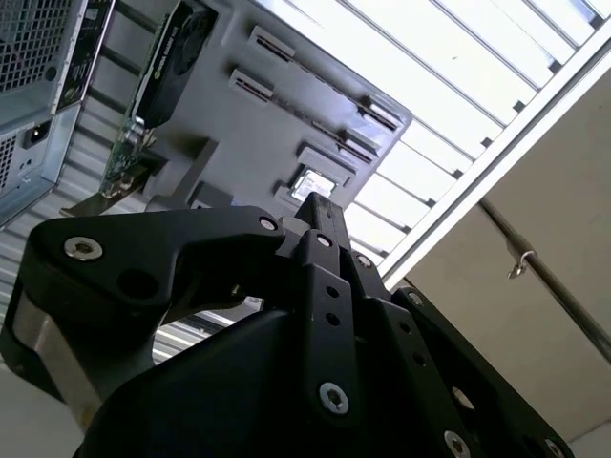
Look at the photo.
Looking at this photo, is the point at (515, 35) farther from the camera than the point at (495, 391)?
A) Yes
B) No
A)
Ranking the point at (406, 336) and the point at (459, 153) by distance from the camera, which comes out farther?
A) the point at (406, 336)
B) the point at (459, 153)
B)
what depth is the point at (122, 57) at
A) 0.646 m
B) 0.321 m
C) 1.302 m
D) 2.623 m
B)
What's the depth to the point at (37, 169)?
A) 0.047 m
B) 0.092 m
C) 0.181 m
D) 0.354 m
D)
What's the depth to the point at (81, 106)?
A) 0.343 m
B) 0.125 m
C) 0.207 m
A)
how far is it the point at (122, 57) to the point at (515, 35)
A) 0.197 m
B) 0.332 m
B)
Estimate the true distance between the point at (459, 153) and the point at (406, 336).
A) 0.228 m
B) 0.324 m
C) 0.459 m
B)
